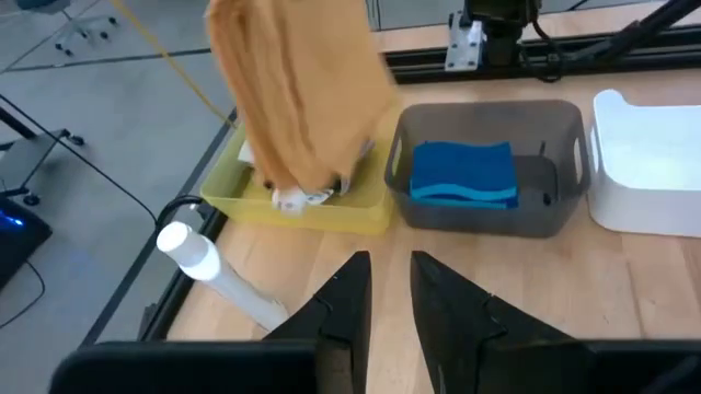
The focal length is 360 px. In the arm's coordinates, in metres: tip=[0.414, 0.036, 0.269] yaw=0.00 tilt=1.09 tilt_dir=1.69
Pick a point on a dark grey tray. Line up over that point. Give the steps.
Dark grey tray: pixel (548, 213)
Spot straight below the gripper: below the image
Offset right in the image: about 0.137 m
Offset up in the image: about 0.160 m
Image right, in the arm's axes = (cos(yaw), sin(yaw)) = (cos(0.00), sin(0.00)) = (1.000, 0.000)
Image up, in the arm's axes = (-sin(yaw), cos(yaw)) = (0.000, 1.000)
Move = offset right * image right + offset up * image up = 0.137 * (1.000, 0.000) + 0.160 * (0.000, 1.000) = (0.137, 0.160) m
Goal = tip + move = (0.414, 0.036) + (0.137, 0.160) = (0.551, 0.196) m
Distance to move = sqrt(0.137^2 + 0.160^2) = 0.211 m
Lined up to begin with (within 0.02 m)? 0.211 >= 0.02, so no
